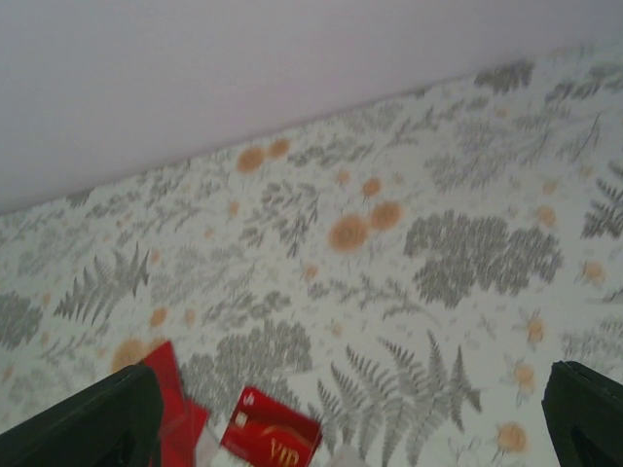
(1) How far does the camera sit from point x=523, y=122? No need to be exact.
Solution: Roughly 15 inches.
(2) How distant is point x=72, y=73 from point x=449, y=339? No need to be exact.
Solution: Roughly 18 inches.
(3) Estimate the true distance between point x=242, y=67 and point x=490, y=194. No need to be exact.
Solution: Roughly 11 inches.
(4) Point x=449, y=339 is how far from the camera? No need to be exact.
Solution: Roughly 13 inches.
